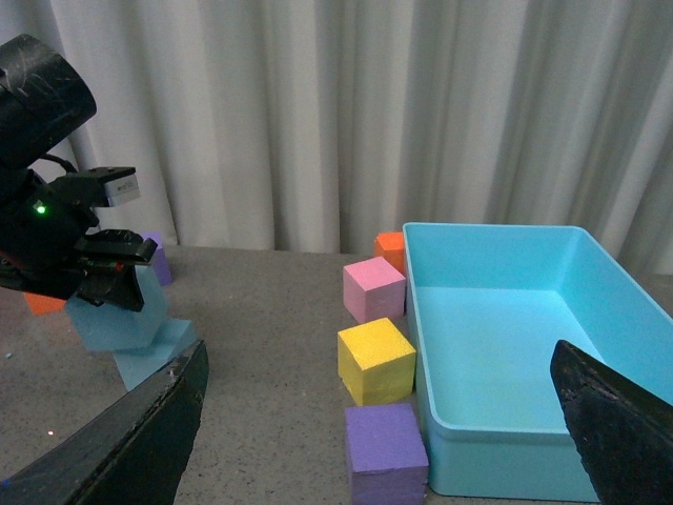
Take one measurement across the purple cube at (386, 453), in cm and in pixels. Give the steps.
Real span ≈ 5.9 cm
Edge pixels: (346, 455), (425, 453)
Span in pixels = √((425 - 346)² + (455 - 453)²) = 79 px
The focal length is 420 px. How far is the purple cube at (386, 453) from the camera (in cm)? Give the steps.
Depth = focal length · real span / span in pixels = 420 · 5.9 / 79 = 31.4 cm
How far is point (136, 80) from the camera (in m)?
0.581
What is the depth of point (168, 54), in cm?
57.8
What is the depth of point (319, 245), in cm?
71.1
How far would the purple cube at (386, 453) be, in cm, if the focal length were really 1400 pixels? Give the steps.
Depth = focal length · real span / span in pixels = 1400 · 5.9 / 79 = 104.6 cm
